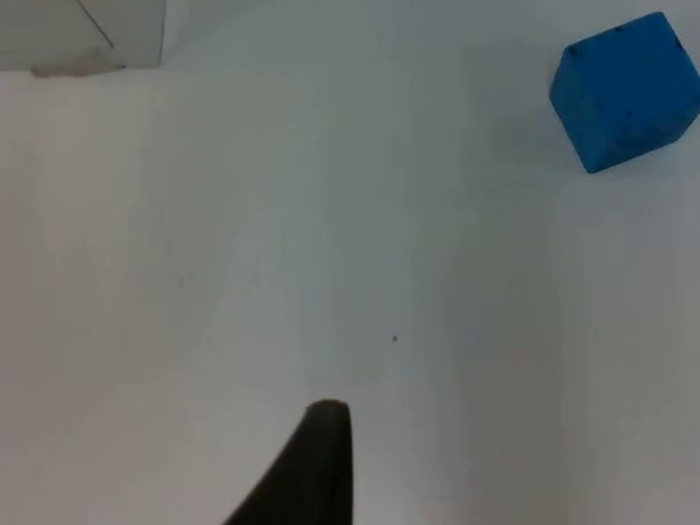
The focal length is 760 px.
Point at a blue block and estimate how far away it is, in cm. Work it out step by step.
Pixel: (632, 90)
Edge pixels: (562, 123), (690, 59)
Apparent size = √((690 − 562)² + (123 − 59)²) = 143 px
Real size ≈ 6.7 cm
Distance from the camera = focal length × real size ÷ apparent size = 760 × 6.7 ÷ 143 = 35.6 cm
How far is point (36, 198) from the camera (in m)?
0.405
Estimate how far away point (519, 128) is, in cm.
39.9
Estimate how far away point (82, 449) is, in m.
0.366
